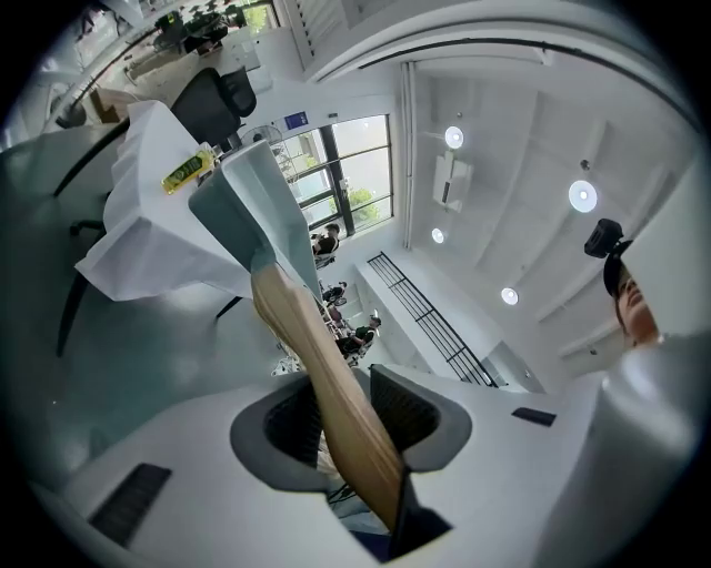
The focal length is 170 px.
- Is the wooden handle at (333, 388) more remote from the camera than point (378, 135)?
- No.
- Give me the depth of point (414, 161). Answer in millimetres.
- 3622 millimetres, roughly.
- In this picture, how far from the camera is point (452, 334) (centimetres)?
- I'd estimate 424.2 centimetres.
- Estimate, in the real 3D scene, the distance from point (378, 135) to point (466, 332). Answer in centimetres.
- Approximately 584.4 centimetres.
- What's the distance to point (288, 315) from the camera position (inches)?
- It's 3.6 inches away.
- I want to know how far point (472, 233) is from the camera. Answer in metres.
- 3.992 metres from the camera.
